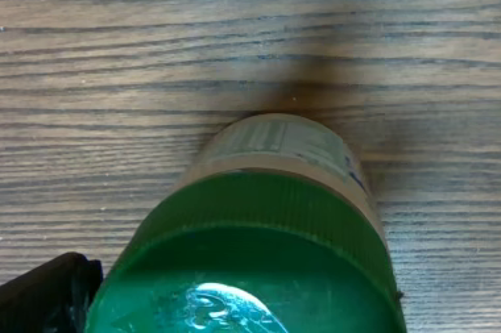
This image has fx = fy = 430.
- left/right distance from the fingertips to the green-capped jar
Report lengths in centimetres.
= left: 0.8
- Find the distance between the green-capped jar and the camera. Report lengths in centimetres.
= 7.3
